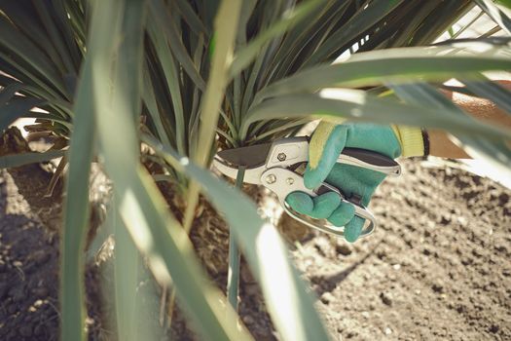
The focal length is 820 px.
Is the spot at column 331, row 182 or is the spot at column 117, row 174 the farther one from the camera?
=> The spot at column 331, row 182
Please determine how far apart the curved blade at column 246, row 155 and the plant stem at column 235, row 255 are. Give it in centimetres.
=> Roughly 12.1 cm
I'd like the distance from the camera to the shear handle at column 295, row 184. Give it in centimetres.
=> Roughly 92.2 cm
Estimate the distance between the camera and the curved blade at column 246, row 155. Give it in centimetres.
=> Roughly 91.9 cm
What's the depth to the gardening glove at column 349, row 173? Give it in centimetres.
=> Roughly 97.5 cm
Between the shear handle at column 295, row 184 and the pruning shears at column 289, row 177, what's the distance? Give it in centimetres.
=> Roughly 1.3 cm
